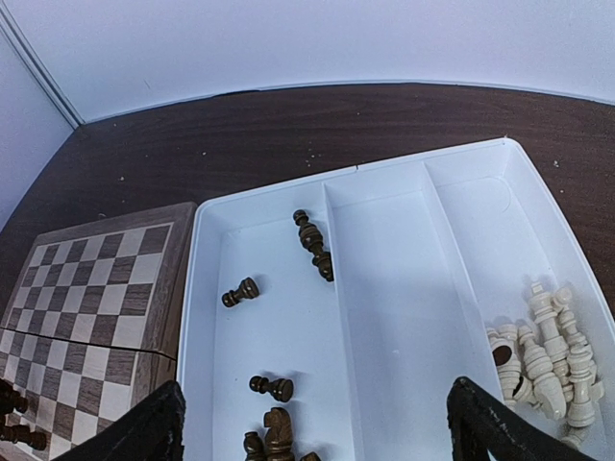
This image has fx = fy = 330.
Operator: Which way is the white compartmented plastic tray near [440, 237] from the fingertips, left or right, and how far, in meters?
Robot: Right 0.093 meters
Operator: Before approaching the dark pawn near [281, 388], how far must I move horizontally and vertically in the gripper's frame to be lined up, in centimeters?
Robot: Left 2.1 centimeters / down 7.7 centimeters
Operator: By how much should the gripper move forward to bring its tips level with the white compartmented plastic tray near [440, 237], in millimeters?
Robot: Approximately 144 millimeters
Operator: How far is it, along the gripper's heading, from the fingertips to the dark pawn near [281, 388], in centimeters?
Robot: Approximately 6.5 centimeters
